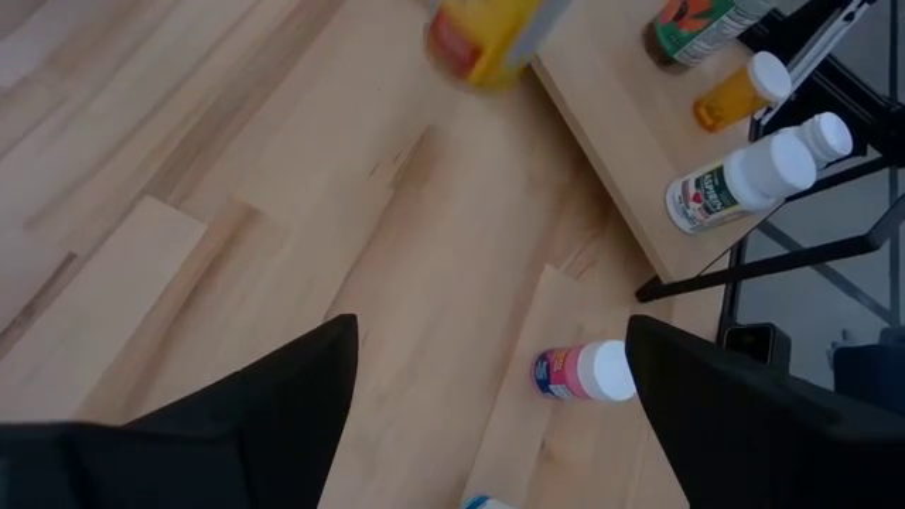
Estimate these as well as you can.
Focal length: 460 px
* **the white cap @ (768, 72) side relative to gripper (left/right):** right
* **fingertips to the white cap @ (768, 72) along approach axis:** 32.3 centimetres
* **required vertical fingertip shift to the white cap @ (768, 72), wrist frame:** up 7.3 centimetres
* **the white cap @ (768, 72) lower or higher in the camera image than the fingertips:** higher
